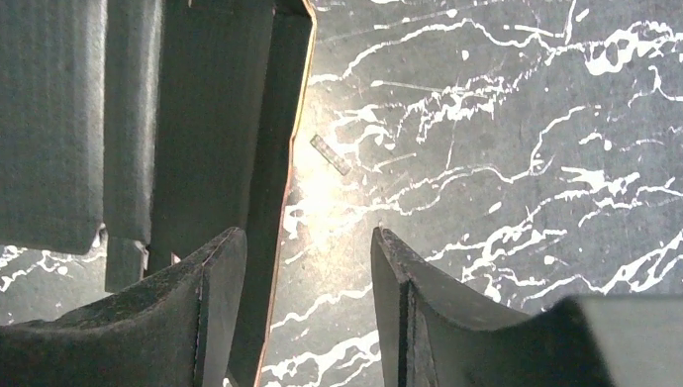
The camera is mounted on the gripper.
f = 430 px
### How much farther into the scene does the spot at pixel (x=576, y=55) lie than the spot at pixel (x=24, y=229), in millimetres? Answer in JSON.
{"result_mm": 69}

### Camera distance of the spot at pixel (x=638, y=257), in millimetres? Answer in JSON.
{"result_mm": 325}

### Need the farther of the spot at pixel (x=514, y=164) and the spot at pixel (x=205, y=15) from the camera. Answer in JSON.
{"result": "spot at pixel (x=514, y=164)"}

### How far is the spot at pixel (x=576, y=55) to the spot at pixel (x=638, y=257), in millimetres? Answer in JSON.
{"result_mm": 158}

